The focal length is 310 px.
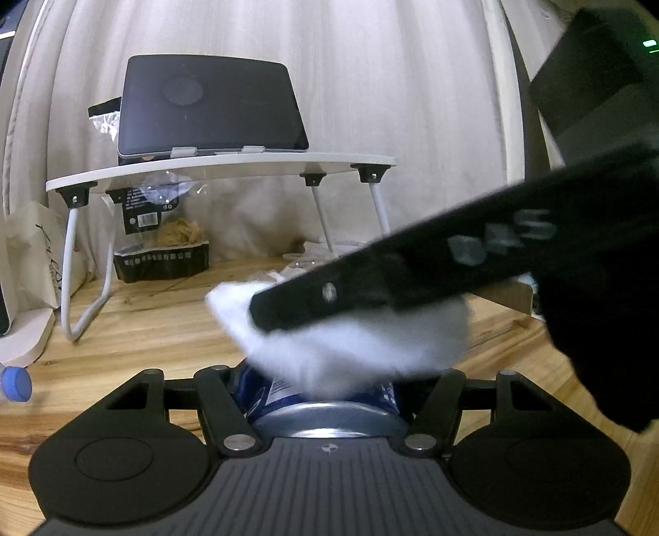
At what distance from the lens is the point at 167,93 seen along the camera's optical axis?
29.2cm

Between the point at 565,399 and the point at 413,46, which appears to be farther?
the point at 413,46

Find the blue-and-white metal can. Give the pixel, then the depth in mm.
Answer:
(325, 406), 83 mm

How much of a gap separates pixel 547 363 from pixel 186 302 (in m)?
0.505

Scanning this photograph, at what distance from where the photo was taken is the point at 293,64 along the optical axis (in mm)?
618

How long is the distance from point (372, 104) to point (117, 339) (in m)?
0.775

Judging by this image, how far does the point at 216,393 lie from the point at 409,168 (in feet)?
2.760

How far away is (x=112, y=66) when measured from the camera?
458mm

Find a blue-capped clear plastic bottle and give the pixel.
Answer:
(15,384)

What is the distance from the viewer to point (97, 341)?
12.21 inches

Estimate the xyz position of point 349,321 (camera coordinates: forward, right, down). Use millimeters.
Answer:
(85, 6, 12)

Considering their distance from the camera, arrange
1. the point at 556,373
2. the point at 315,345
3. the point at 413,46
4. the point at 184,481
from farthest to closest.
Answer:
the point at 413,46
the point at 556,373
the point at 315,345
the point at 184,481

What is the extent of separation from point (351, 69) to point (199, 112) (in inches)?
21.56

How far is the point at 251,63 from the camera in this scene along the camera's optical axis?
0.360 m

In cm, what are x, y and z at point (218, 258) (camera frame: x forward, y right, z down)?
(71.2, -27.0, -5.1)

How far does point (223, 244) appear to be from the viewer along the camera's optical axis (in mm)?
710

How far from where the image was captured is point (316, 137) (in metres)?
0.691

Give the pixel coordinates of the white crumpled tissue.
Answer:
[350, 346]

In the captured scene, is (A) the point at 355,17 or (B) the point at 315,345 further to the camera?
(A) the point at 355,17

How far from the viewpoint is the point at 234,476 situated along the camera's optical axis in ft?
0.158
